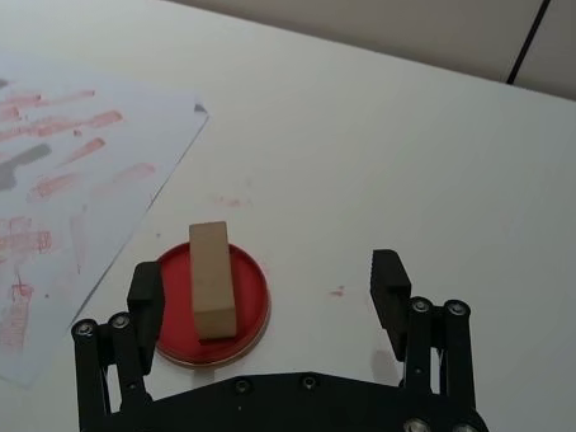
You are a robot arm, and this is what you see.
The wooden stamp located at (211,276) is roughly 1.8 centimeters across.
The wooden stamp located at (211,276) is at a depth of 22.5 centimeters.
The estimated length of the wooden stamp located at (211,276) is 5.4 centimeters.
